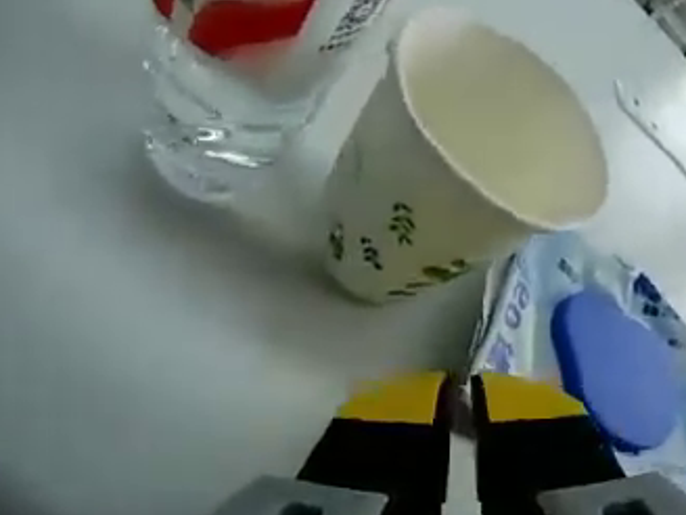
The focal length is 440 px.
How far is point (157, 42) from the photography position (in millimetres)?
89

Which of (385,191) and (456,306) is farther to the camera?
(456,306)

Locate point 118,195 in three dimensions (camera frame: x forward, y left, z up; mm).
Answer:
(130, 75, 16)

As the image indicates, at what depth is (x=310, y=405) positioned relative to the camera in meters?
0.13

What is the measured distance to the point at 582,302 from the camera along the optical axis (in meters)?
0.18

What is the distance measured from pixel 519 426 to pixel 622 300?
167 mm

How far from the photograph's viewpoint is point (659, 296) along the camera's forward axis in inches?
8.45

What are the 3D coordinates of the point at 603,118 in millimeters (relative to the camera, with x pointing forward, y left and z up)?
(304, -212, 112)

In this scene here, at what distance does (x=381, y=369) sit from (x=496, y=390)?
2.10 inches

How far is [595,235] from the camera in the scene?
0.751ft

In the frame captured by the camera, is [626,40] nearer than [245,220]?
No

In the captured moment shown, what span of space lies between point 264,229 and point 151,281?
0.04 m

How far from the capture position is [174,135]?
11.6 centimetres

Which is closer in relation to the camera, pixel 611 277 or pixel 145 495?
pixel 145 495

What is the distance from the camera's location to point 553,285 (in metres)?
0.18

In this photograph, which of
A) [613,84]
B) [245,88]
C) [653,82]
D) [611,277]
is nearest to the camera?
[245,88]

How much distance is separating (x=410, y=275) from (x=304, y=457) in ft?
0.21

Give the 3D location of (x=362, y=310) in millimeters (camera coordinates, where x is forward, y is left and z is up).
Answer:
(153, -6, -18)

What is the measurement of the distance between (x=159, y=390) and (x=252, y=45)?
3.68 inches

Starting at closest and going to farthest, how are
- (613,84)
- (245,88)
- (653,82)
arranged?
1. (245,88)
2. (613,84)
3. (653,82)

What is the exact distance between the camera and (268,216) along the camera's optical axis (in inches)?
5.95

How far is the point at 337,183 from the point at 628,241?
8.78 inches

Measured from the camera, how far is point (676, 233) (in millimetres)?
285
